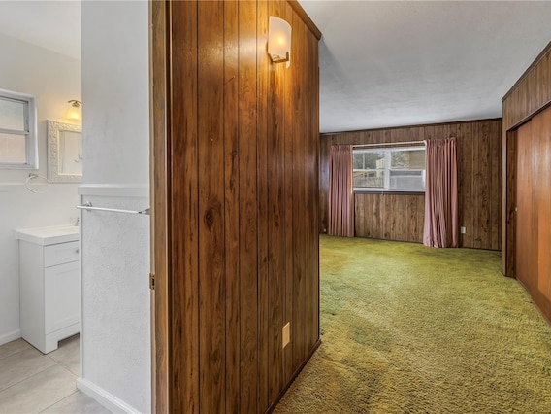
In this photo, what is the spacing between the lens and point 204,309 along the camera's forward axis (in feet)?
3.74

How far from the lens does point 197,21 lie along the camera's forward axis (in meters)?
1.07

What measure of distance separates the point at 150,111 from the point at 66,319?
2093mm

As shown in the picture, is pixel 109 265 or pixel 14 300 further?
pixel 14 300

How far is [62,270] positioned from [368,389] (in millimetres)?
2286

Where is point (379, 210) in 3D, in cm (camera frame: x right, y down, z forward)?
(211, 7, 617)

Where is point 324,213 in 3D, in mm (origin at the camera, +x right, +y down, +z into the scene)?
(1092, 143, 6787)

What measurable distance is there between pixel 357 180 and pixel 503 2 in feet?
15.3

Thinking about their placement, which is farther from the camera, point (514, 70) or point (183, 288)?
point (514, 70)

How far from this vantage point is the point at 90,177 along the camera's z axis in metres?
1.71

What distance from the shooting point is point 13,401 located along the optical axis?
1.76m

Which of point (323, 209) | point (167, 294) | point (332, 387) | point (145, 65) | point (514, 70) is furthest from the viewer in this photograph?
point (323, 209)

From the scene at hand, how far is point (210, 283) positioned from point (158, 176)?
0.44 metres

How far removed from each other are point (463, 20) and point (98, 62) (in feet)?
7.53

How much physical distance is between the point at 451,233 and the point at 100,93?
224 inches

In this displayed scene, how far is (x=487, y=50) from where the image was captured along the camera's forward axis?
2.51 m

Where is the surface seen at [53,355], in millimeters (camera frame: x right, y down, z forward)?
(-1591, 1064, 2222)

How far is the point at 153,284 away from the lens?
111 cm

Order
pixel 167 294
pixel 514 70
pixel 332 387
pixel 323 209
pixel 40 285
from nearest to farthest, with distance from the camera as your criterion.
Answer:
pixel 167 294
pixel 332 387
pixel 40 285
pixel 514 70
pixel 323 209

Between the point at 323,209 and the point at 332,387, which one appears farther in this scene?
the point at 323,209

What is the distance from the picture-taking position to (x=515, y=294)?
3197 mm

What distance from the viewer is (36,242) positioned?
2.27 metres

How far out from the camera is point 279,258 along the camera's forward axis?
165 cm
